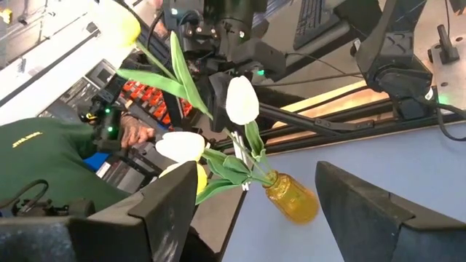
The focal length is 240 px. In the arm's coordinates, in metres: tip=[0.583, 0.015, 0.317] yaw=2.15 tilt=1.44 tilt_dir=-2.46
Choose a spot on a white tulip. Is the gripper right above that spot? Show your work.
White tulip: at (242, 100)
Where the gripper would land: below the picture
Offset right in the picture: about -0.012 m
Offset up in the picture: about 0.119 m
Picture right, in the arm's axes = (cos(yaw), sin(yaw)) = (cos(2.15), sin(2.15)) = (-0.547, 0.837)
Picture up, in the arm's axes = (-sin(yaw), cos(yaw)) = (-0.837, -0.547)
Move = offset right * picture right + offset up * picture up = -0.012 * (-0.547, 0.837) + 0.119 * (-0.837, -0.547) = (-0.093, -0.075) m
Goal = tip + move = (0.583, 0.015) + (-0.093, -0.075) = (0.490, -0.060) m
Distance to move = sqrt((-0.093)^2 + (-0.075)^2) = 0.119 m
Lined up (within 0.02 m)? 0.119 >= 0.02, so no
